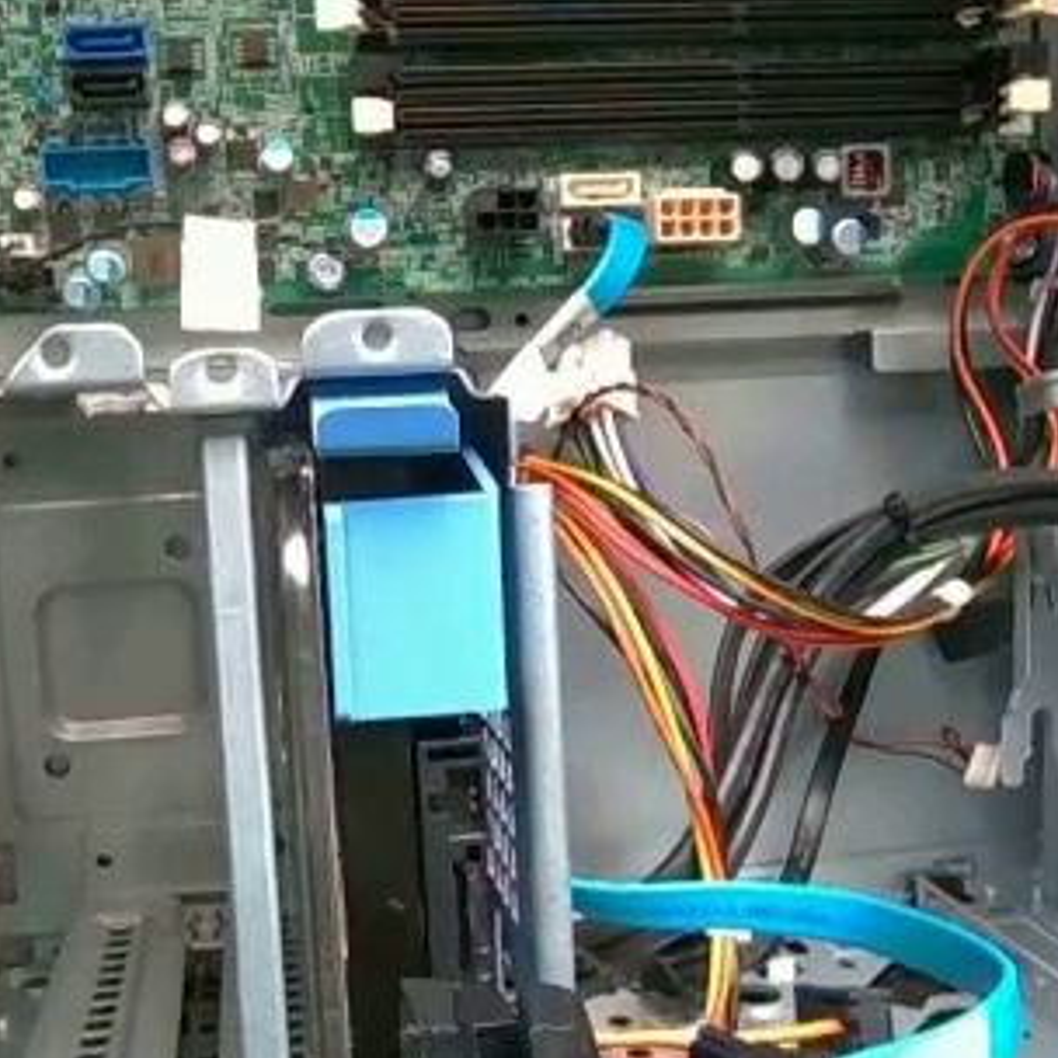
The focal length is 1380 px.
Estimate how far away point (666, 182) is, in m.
0.302
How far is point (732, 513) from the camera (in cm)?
32.7
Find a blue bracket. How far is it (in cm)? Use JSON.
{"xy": [415, 562], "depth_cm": 16.3}
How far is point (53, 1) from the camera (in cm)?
28.5
